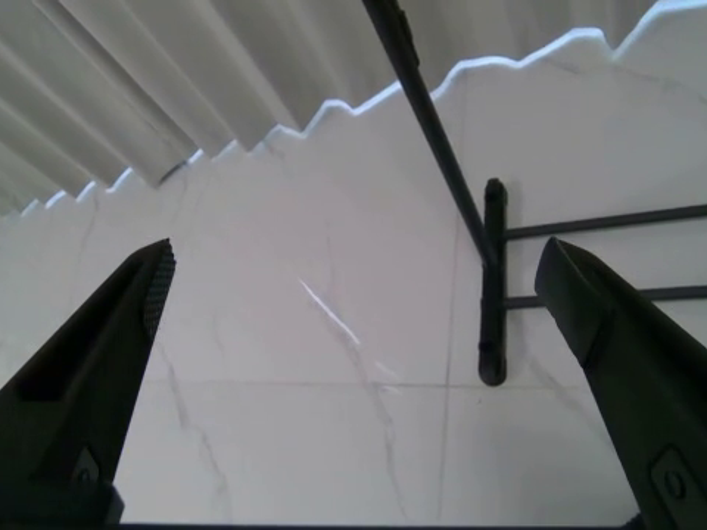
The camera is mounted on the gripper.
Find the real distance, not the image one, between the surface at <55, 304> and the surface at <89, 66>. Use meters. 0.729 m
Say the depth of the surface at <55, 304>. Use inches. 56.7 in
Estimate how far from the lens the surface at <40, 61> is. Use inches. 49.0 in
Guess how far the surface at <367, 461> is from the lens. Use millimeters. 791 mm
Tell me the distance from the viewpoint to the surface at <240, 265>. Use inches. 46.3 in
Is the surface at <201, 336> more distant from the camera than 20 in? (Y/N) Y
